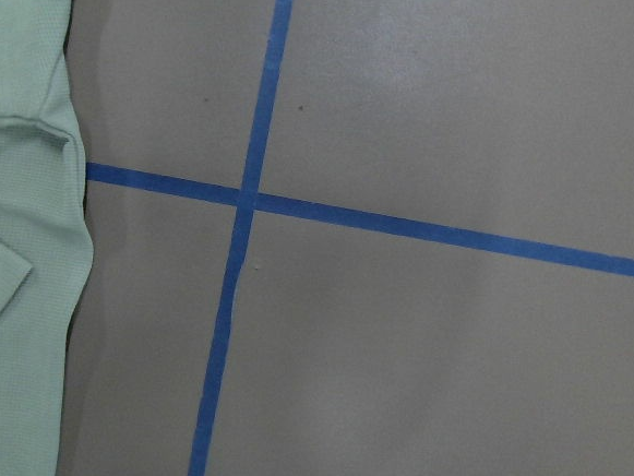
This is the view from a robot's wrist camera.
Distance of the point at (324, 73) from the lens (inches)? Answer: 11.5 inches
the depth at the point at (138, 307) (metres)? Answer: 0.285 metres
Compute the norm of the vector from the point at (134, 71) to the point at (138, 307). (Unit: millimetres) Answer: 135 millimetres
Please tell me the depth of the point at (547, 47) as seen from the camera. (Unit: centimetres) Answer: 29.5 centimetres
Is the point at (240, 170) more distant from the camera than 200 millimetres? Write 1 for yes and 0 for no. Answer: 1
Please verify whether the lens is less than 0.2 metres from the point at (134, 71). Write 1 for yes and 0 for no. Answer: 0
